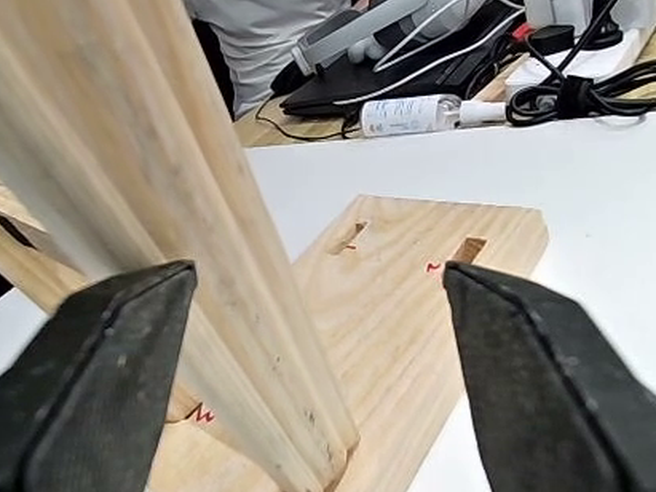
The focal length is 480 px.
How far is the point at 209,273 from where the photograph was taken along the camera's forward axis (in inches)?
4.56

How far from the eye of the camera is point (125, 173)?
0.091 meters

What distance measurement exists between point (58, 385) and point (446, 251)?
0.794 feet

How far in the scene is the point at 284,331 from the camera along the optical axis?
0.145 meters

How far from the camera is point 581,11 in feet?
1.539

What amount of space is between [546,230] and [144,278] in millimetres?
258

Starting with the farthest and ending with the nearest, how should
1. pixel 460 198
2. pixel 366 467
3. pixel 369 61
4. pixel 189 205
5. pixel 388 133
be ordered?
pixel 369 61
pixel 388 133
pixel 460 198
pixel 366 467
pixel 189 205

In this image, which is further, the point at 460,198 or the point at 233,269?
the point at 460,198

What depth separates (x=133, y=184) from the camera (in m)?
0.093

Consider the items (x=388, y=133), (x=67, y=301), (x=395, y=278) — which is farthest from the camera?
(x=388, y=133)

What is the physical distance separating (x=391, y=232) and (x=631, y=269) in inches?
5.14

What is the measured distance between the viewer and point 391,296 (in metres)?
0.266

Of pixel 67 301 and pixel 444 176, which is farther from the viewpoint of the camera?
pixel 444 176

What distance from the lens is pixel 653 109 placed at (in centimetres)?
37.9

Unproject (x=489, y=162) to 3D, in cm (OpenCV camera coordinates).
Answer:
(13.2, -6.9, 39.8)

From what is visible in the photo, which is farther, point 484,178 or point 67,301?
point 484,178

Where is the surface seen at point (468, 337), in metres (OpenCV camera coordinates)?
(0.027, 0.018, 0.093)

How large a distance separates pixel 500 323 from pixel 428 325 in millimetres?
169

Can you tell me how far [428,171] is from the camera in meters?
0.421

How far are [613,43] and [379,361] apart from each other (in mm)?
397

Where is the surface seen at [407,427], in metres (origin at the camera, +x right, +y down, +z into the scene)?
(0.034, 0.077, 0.208)

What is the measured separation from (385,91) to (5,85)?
1.743 ft

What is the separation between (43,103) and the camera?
0.255 feet
